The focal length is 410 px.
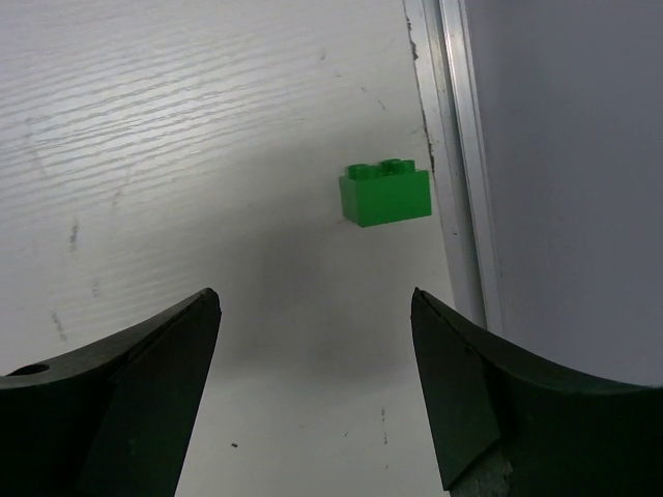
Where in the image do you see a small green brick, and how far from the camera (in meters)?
[383, 194], 0.167 meters

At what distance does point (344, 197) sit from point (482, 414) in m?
0.124

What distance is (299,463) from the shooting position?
0.228m

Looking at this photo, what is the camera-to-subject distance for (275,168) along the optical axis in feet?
0.606

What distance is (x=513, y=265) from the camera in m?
0.231

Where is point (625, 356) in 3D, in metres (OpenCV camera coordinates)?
(0.139, 0.049, 0.191)

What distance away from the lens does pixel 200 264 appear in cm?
18.9

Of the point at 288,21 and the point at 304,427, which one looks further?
the point at 304,427

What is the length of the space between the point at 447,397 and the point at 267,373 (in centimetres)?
12.4

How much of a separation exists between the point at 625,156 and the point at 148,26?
0.650 feet

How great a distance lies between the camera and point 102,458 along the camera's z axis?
0.076 metres

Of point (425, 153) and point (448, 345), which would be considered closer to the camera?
point (448, 345)

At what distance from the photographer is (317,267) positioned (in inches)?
7.91

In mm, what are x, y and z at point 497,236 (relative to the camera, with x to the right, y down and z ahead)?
(93, -10, 226)

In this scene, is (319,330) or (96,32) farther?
(319,330)

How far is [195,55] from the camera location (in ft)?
0.547

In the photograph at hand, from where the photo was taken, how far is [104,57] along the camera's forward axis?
0.525ft

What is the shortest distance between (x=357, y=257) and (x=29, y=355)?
0.159m
